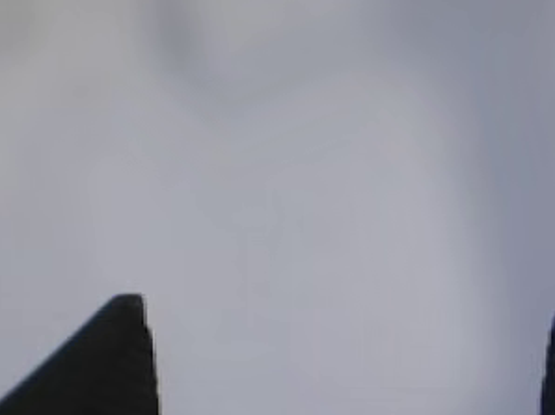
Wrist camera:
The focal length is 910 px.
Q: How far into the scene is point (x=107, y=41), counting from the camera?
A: 32.5 cm
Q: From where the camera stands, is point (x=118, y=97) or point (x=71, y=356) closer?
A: point (x=71, y=356)
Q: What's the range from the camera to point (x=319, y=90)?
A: 31.6 cm
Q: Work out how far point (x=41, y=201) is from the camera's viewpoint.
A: 34.5 cm
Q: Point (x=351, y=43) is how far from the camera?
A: 31.0 cm
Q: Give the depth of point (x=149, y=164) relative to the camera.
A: 33.4 cm
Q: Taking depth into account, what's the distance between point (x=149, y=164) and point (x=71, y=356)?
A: 23.4 cm
